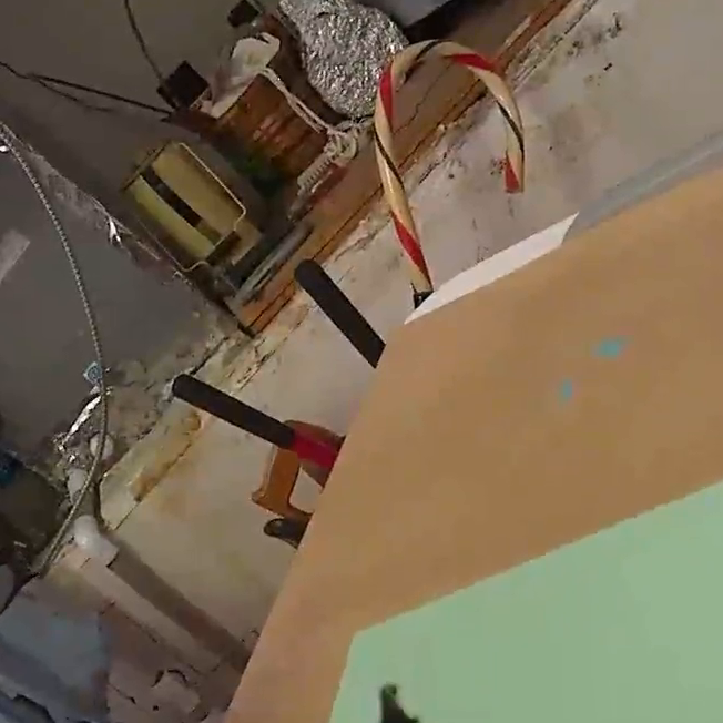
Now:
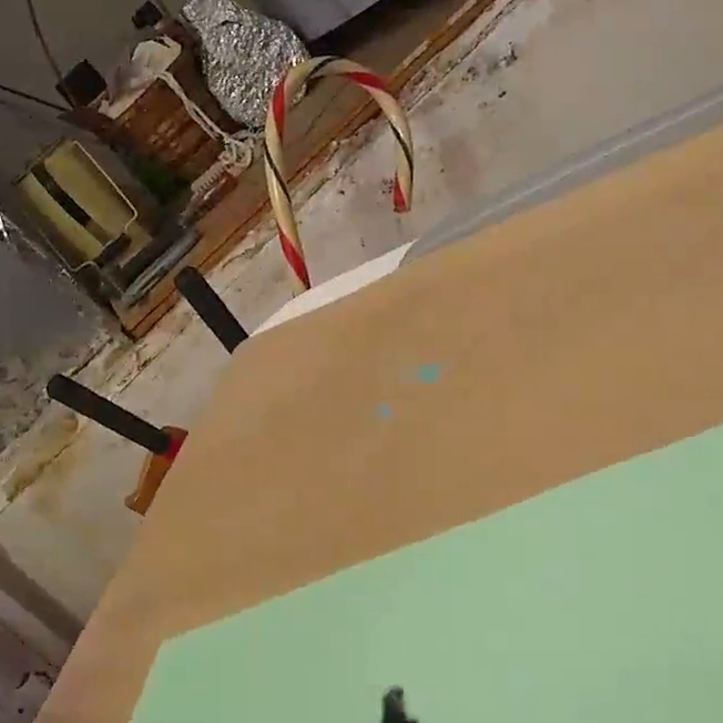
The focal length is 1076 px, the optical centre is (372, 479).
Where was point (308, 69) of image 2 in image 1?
[412, 55]
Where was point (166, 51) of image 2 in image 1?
[266, 47]
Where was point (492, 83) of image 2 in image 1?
[598, 56]
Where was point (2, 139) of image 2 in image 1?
[107, 145]
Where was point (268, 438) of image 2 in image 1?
[442, 423]
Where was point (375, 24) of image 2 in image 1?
[473, 5]
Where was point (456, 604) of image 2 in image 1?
[685, 581]
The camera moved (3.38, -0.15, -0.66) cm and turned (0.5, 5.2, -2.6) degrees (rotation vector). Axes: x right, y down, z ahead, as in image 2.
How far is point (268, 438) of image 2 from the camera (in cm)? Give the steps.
In image 1: (442, 423)
Lens distortion: small
Without the rotation = (442, 423) rotated by (-0.5, -5.2, 2.6) degrees = (347, 434)
Shift in x = 347 - 268 = 79 px
Pixels from centre = 347 - 372 = -25 px
Depth = (focal length · move right - pixels from centre · move ahead) / shift = (1076 · 3.38 - (-25) · (-0.66)) / 79 = (3636.88 - 16.5) / 79 = 3620.38 / 79 = 45.8 cm
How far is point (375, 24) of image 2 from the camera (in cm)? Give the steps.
In image 1: (473, 5)
Lens distortion: too large to triangulate
Depth by eye ≈ 158.9 cm
